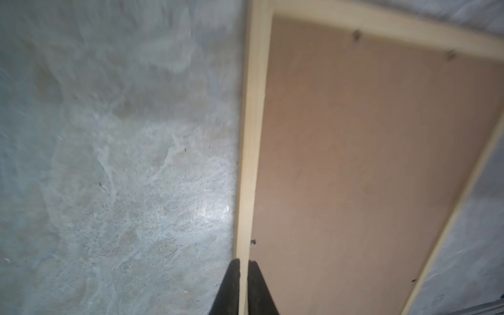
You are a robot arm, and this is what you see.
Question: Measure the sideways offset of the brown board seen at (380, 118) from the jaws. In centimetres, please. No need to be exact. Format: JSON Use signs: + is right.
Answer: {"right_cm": 14}

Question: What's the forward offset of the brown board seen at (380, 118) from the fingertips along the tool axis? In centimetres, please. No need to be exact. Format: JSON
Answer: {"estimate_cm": 12}

